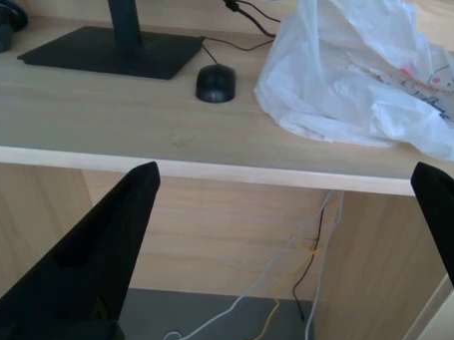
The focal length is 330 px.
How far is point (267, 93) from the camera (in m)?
0.393
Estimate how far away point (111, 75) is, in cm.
45.4
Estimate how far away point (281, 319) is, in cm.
111.9
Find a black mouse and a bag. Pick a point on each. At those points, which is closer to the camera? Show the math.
Black mouse: pixel (217, 75), depth ≈ 41.7 cm
Bag: pixel (360, 85), depth ≈ 30.3 cm
Compare the depths: 30.3 < 41.7
Answer: bag
